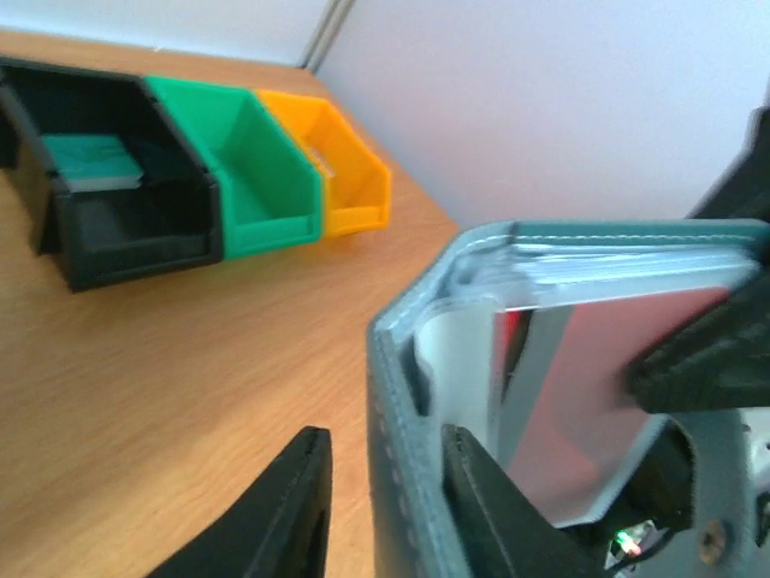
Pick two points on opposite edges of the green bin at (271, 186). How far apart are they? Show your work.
True span ≈ 18.4 cm
Edges: (214, 84), (286, 246)
Apparent span = √((286 - 214)² + (246 - 84)²) = 177 px
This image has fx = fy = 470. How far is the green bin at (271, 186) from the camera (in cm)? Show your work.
Depth = focal length · true span / apparent span = 470 · 18.4 / 177 = 48.9 cm
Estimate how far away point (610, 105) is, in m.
0.629
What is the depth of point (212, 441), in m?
0.327
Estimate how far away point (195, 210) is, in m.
0.397
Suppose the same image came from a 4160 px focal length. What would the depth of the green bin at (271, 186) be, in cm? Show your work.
Depth = focal length · true span / apparent span = 4160 · 18.4 / 177 = 432.5 cm
